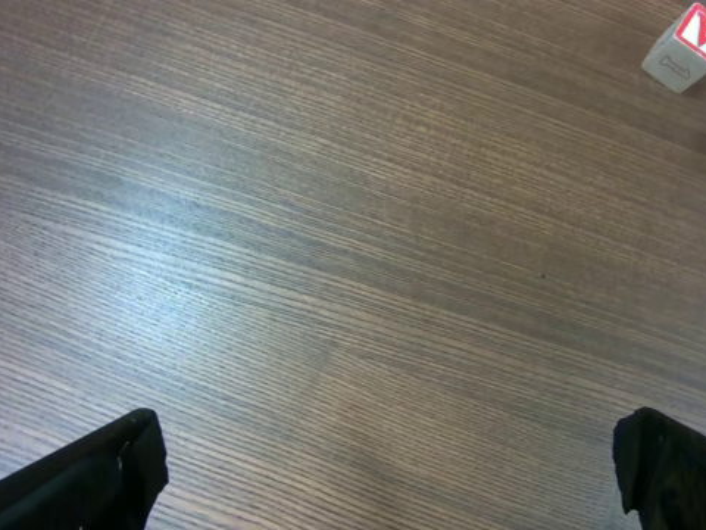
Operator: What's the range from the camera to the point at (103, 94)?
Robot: 0.262 m
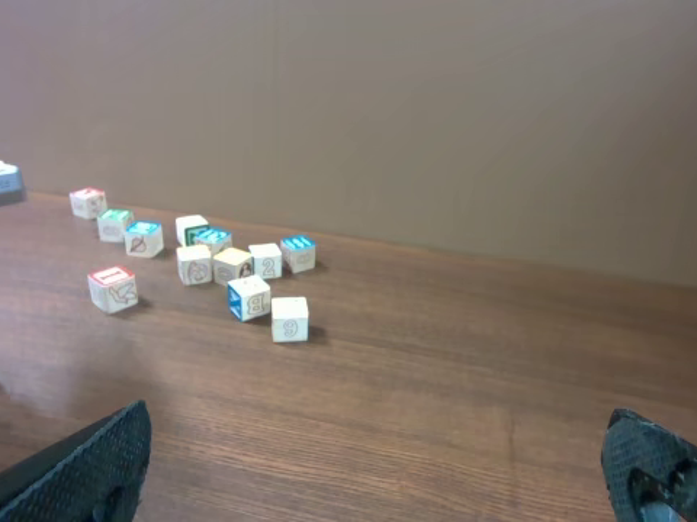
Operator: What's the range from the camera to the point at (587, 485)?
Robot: 0.302 m
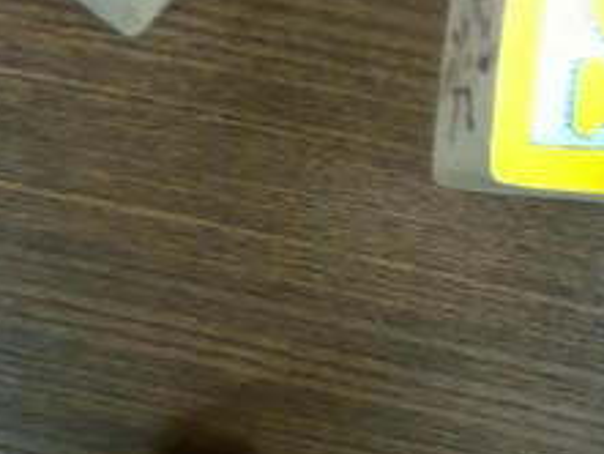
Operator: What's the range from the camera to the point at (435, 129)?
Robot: 0.116 m
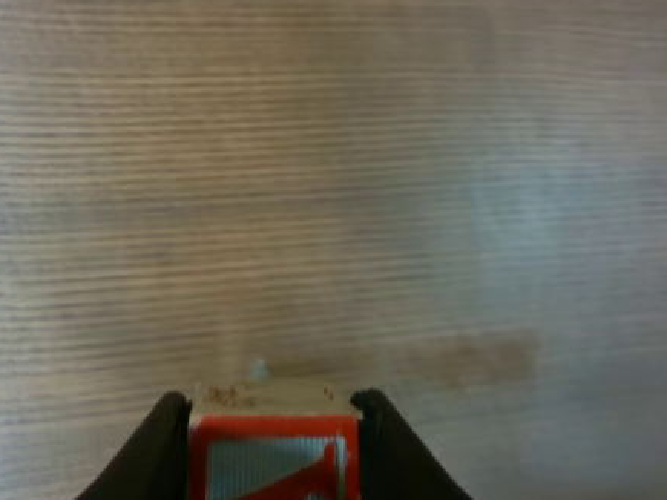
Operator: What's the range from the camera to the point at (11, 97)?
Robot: 0.103 m
